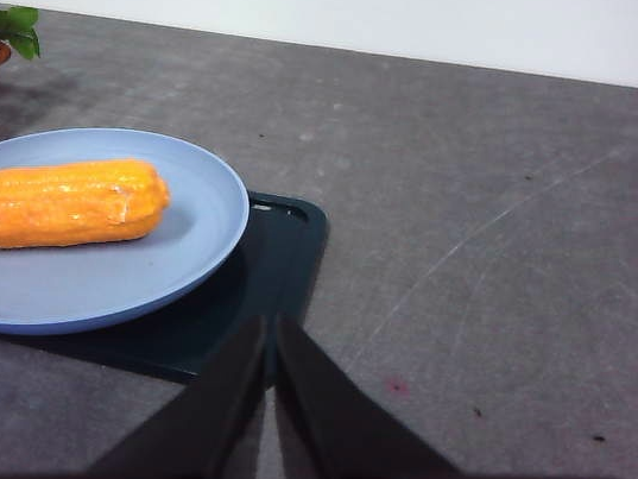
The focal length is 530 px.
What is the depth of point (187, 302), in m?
0.29
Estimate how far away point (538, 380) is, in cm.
26.5
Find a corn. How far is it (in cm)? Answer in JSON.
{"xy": [113, 200], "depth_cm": 29.3}
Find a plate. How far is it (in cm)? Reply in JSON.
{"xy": [84, 287], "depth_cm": 29.0}
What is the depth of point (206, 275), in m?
0.27
